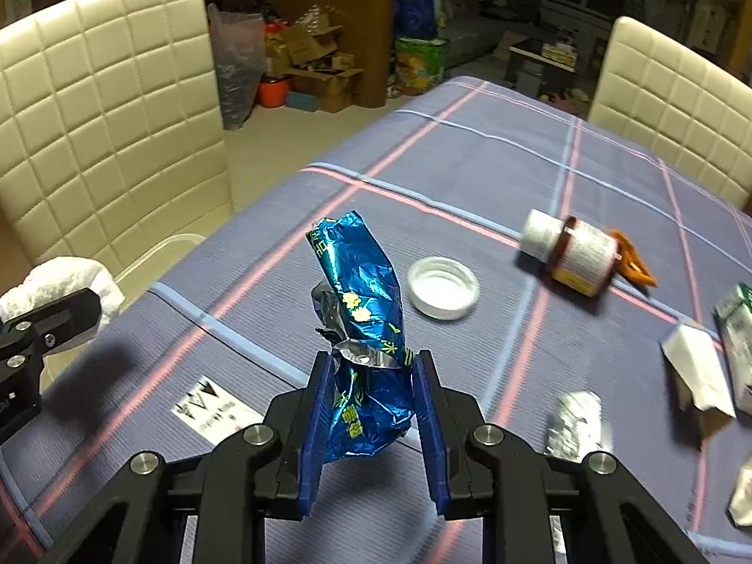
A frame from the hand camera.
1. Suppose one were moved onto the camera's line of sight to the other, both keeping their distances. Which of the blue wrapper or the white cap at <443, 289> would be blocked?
the white cap
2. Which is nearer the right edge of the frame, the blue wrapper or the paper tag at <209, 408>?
the blue wrapper
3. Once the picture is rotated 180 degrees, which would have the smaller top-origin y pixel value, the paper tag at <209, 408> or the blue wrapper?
the paper tag
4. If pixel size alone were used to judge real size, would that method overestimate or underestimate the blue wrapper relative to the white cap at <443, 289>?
overestimate
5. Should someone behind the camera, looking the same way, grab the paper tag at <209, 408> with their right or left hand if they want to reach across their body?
right
